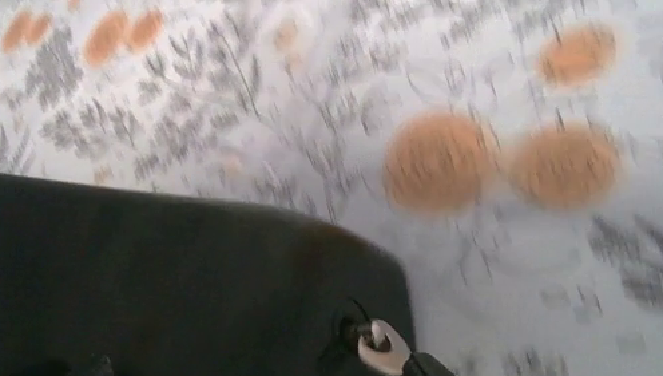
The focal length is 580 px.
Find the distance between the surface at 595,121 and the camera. 185 millimetres
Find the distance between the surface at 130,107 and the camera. 317 millimetres
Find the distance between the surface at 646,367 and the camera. 155 millimetres
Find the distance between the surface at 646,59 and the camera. 185 millimetres
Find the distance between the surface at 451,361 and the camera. 179 millimetres
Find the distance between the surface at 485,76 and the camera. 210 millimetres
